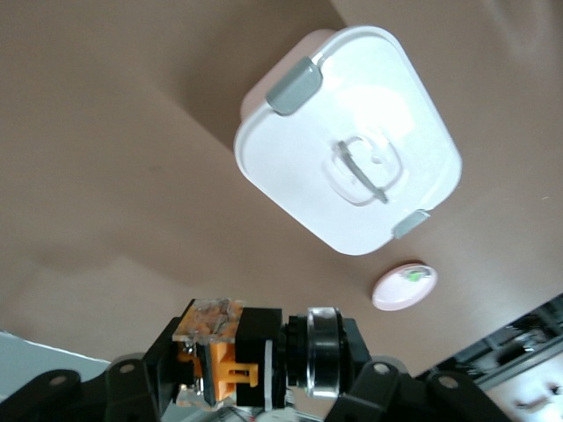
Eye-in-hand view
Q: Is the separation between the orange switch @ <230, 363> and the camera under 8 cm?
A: No
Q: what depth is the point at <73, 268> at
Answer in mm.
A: 644 mm
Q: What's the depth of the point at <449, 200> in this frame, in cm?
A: 77.8 cm
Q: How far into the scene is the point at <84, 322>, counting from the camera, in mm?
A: 737 mm
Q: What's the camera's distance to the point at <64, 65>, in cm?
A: 44.3 cm
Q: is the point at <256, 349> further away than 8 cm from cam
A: Yes
